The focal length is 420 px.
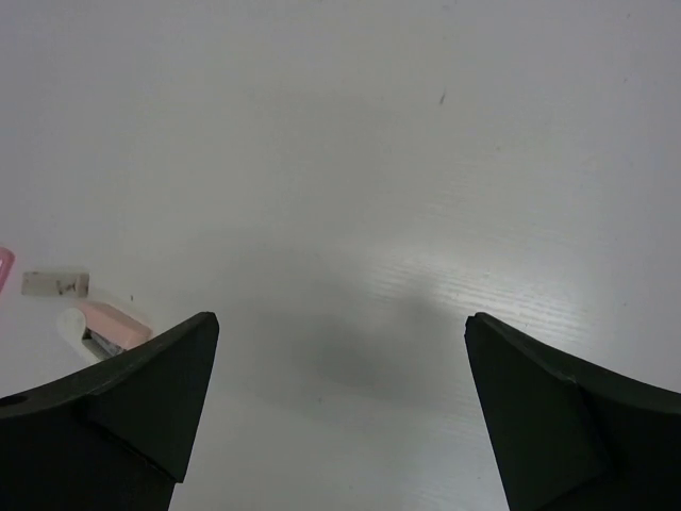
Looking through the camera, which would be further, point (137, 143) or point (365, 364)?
point (137, 143)

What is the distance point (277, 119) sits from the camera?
33.8 cm

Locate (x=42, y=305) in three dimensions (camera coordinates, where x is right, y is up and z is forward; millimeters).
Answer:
(-264, -38, 357)

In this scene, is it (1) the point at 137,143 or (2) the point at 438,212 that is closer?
(2) the point at 438,212

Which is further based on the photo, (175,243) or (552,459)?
(175,243)

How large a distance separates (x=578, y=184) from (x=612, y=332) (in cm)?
10.5

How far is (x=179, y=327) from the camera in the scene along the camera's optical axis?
12.5 centimetres

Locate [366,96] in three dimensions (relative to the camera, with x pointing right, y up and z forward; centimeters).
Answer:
(1.4, 12.9, 32.8)

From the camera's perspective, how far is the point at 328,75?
1.099ft

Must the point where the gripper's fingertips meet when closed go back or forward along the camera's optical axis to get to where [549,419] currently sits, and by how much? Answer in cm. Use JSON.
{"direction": "back", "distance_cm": 5.9}

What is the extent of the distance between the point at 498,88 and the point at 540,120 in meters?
0.039

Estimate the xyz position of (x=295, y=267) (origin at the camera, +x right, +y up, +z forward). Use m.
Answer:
(-0.041, -0.005, 0.323)

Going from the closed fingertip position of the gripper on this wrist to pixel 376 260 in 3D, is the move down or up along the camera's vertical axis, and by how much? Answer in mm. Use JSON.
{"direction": "up", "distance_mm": 22}

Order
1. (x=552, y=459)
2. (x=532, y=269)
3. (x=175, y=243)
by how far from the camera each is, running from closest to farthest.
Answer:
(x=552, y=459) → (x=532, y=269) → (x=175, y=243)

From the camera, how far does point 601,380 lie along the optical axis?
0.084 m

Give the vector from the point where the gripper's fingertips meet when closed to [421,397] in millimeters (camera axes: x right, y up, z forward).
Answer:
(55, -76, 150)

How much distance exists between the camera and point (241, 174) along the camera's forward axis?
338mm

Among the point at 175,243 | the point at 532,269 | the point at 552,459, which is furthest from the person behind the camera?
the point at 175,243

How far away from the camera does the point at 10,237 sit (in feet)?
1.207

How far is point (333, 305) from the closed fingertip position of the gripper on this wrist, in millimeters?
167

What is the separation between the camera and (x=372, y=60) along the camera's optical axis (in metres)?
0.330

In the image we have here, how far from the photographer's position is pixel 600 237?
0.289 metres

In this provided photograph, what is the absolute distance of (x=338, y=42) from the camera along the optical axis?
337 mm

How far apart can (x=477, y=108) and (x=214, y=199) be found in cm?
21.7

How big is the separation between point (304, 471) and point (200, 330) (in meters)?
0.222

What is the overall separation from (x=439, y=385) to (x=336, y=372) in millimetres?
75

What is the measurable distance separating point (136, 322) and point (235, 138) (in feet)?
0.553
